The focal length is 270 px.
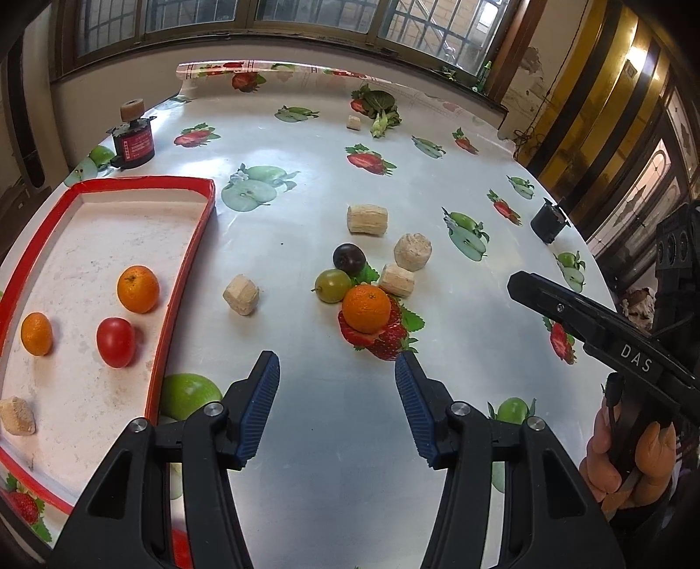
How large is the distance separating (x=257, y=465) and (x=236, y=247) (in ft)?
0.573

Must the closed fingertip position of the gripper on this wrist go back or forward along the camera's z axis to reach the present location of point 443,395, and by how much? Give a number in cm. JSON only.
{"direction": "back", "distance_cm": 4.7}

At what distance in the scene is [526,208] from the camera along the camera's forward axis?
1.474 ft

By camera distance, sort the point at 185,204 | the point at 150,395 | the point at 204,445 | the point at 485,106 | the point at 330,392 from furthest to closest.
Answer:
the point at 485,106
the point at 185,204
the point at 330,392
the point at 150,395
the point at 204,445

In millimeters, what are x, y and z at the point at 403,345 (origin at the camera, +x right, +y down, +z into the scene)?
(53, 46, 207)

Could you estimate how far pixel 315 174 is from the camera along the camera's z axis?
0.312 meters

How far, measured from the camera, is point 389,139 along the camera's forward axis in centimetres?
43.6

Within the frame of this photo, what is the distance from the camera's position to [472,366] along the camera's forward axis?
209 millimetres

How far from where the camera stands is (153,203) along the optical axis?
0.748 ft

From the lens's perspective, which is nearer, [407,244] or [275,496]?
[275,496]

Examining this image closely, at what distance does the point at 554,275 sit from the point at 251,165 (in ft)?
1.585

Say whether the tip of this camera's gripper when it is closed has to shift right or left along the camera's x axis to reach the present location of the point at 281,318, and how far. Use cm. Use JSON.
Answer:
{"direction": "left", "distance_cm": 4.1}

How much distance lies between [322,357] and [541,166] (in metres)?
1.584

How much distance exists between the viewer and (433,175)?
0.392 meters

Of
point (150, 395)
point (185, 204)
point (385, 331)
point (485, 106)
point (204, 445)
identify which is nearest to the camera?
point (204, 445)

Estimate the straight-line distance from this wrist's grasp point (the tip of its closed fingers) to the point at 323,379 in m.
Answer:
0.056

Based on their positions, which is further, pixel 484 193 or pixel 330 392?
pixel 484 193

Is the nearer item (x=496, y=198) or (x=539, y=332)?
(x=539, y=332)

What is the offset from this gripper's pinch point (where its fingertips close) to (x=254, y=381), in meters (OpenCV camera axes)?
(-0.030, 0.000, -0.038)

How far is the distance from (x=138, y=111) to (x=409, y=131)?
0.504 metres

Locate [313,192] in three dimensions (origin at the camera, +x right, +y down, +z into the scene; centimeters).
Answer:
(-2.6, -10.6, 28.9)

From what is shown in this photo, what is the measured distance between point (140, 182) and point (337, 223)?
0.717 ft

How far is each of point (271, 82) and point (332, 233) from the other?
1.469 ft

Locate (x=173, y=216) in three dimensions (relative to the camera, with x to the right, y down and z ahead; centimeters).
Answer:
(-16.0, -7.0, 22.5)

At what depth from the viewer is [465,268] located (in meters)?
0.278

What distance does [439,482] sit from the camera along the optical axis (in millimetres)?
147

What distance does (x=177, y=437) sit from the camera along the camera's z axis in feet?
0.215
